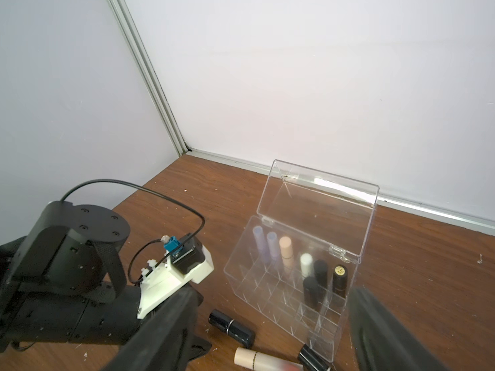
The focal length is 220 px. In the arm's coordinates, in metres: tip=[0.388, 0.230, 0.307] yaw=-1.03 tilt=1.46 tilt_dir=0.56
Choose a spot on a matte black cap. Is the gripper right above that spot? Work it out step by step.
Matte black cap: pixel (221, 320)
Spot straight below the gripper: below the image
Offset right in the image ~ -0.109 m
Offset up in the image ~ 0.123 m
Image right, in the arm's axes = (cos(yaw), sin(yaw)) = (cos(-1.03), sin(-1.03)) = (0.515, -0.857)
Image up, in the arm's axes = (-sin(yaw), cos(yaw)) = (0.857, 0.515)
Move = offset right * image right + offset up * image up = -0.109 * (0.515, -0.857) + 0.123 * (0.857, 0.515) = (0.049, 0.157) m
Target = tip + move = (0.388, 0.230) + (0.049, 0.157) = (0.437, 0.387) m
Distance to move = sqrt(0.049**2 + 0.157**2) = 0.164 m
Lined up (within 0.02 m)? 0.164 >= 0.02, so no
